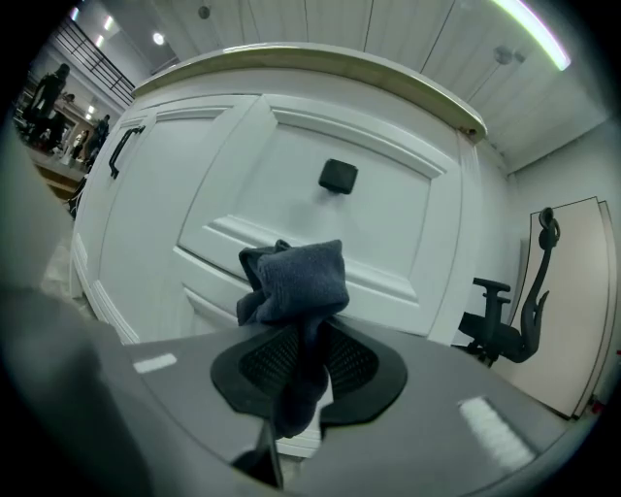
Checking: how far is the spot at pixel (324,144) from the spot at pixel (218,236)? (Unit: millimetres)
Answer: Approx. 141 millimetres.
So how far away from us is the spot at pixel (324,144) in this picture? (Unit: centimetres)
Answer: Approx. 13.5 centimetres.
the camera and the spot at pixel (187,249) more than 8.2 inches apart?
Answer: No.
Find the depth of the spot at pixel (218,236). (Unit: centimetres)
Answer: Approx. 12.4 centimetres.
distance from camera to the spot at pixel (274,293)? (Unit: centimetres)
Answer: Approx. 9.1 centimetres.
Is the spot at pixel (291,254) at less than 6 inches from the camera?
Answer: Yes.
